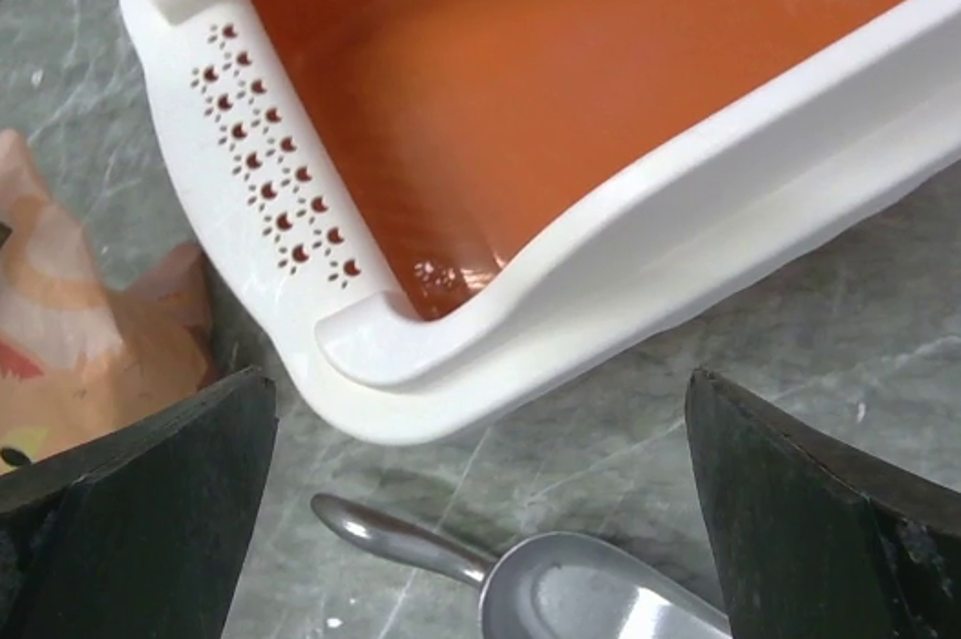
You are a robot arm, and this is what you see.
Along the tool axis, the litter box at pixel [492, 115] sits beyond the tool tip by 25 cm.
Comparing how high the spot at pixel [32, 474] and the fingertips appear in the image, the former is lower.
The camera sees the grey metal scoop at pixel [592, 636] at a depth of 35 cm.
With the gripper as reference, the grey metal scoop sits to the right.
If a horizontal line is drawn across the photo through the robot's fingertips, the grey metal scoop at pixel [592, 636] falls below it.
